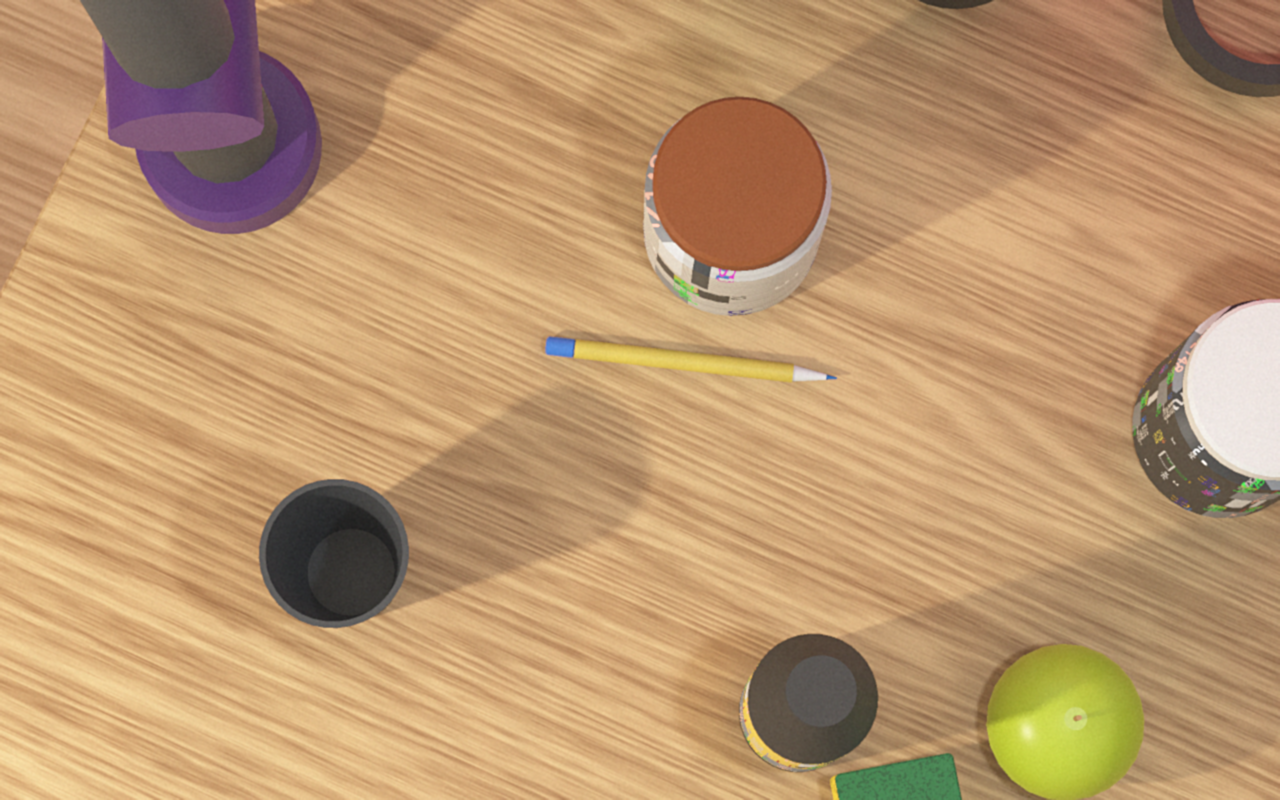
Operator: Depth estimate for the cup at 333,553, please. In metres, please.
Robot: Its depth is about 1.46 m.
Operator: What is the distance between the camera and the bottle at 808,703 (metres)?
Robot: 1.28 m or so.
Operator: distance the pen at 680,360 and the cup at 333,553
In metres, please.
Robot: They're about 0.19 m apart.
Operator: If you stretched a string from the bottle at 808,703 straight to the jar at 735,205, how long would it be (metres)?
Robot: Just about 0.24 m.
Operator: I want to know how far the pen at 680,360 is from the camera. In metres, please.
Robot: It's 1.47 m away.
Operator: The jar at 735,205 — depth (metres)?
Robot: The camera is 1.38 m from the jar at 735,205.
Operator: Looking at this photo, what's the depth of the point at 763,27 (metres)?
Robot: The point at 763,27 sits about 1.50 m away.
